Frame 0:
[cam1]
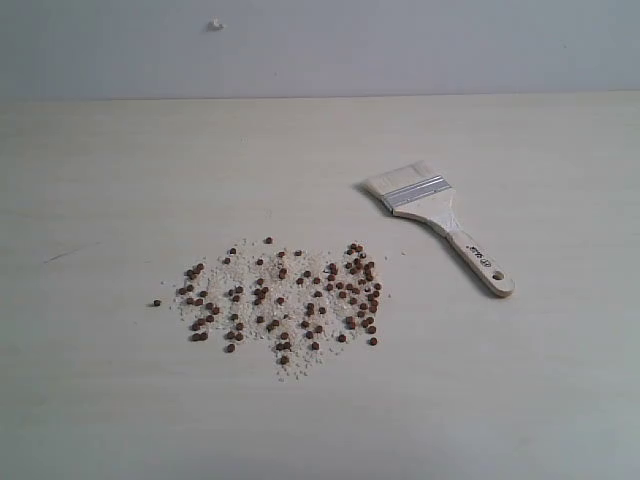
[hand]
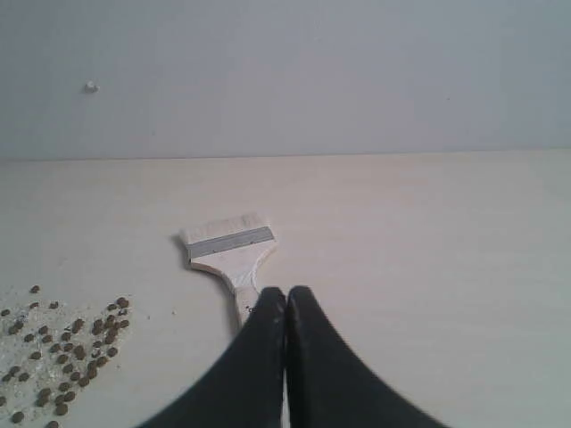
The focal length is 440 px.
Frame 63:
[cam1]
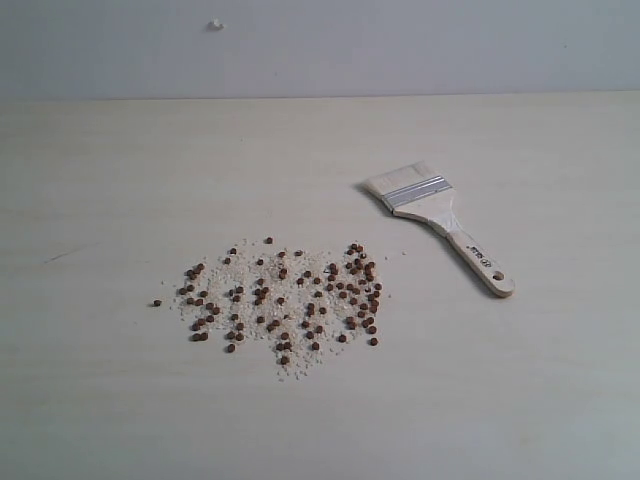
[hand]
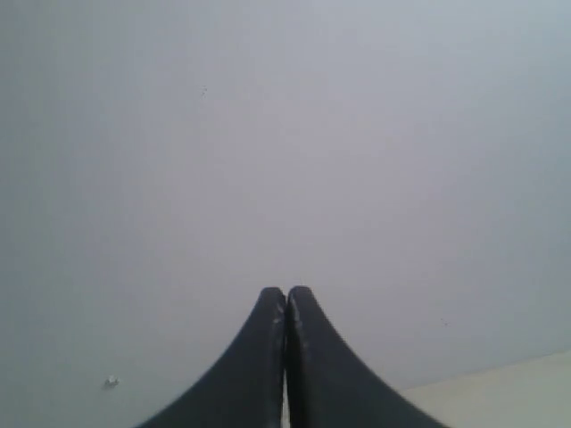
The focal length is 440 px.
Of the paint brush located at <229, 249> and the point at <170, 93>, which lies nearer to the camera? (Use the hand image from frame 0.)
the paint brush located at <229, 249>
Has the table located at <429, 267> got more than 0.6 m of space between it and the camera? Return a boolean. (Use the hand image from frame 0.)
false
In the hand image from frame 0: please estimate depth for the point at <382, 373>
0.332 m
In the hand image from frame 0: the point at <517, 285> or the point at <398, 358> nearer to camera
the point at <398, 358>
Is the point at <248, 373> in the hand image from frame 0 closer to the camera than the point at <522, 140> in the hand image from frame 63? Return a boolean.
true
